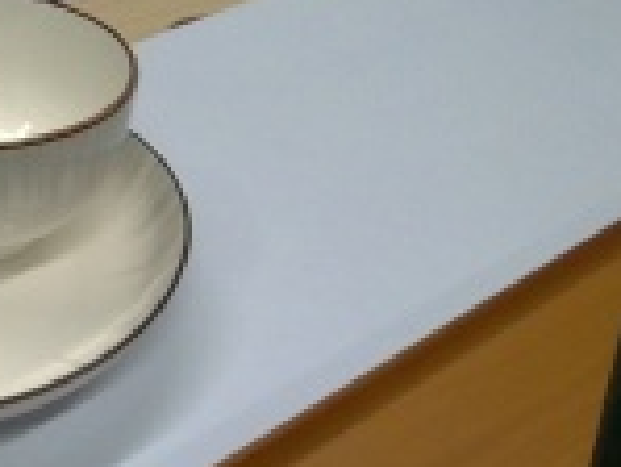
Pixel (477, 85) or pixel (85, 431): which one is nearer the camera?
Pixel (85, 431), it seems.
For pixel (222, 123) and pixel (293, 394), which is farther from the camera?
pixel (222, 123)
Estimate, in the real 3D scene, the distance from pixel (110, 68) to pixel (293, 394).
I'd say 12.5 centimeters.
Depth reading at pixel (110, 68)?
It's roughly 30.9 centimeters from the lens.
